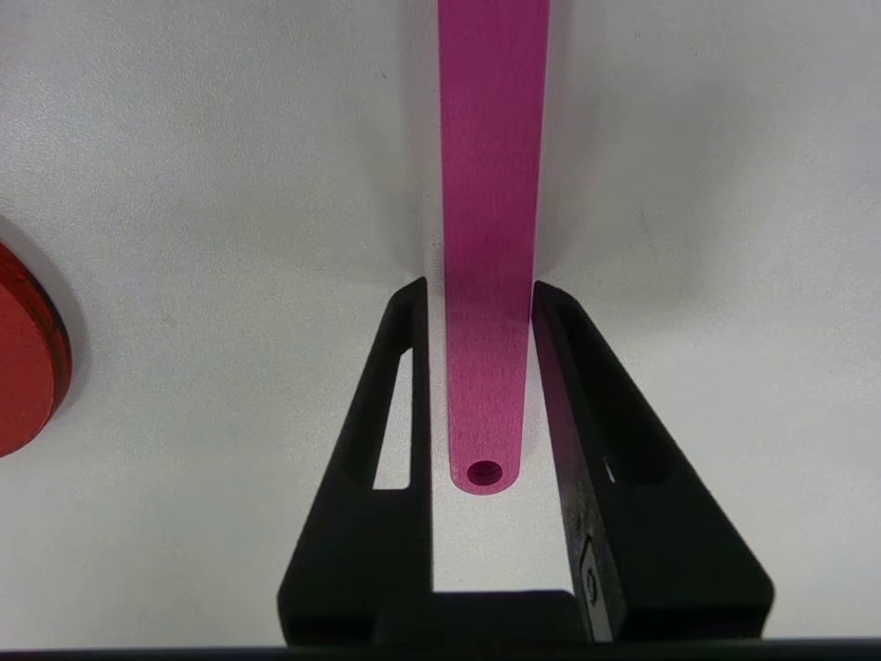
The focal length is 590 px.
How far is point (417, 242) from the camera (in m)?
0.12
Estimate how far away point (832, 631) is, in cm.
20.6
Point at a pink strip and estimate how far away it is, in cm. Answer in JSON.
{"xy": [492, 33], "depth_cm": 9.2}
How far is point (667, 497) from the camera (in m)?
0.07
